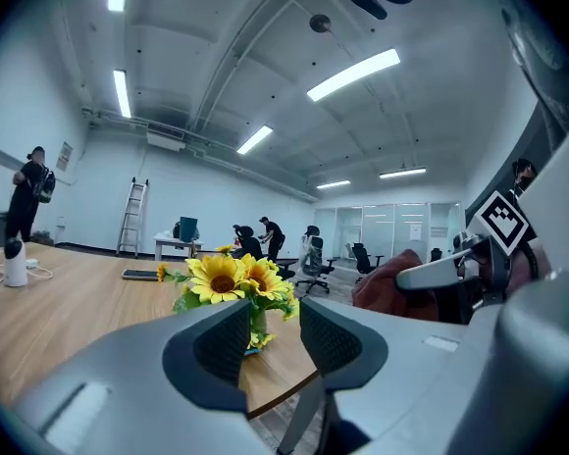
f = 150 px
<question>Would you say the point at column 264, row 129 lies more than 3.5 m from where the camera is? Write 1 for yes and 0 for no.</question>
<answer>0</answer>
<question>Would you say the point at column 165, row 135 lies more than 6.1 m from where the camera is? Write 1 for yes and 0 for no.</question>
<answer>0</answer>
<question>Would you say the point at column 199, row 170 lies more than 6 m from where the camera is? Write 1 for yes and 0 for no.</question>
<answer>0</answer>
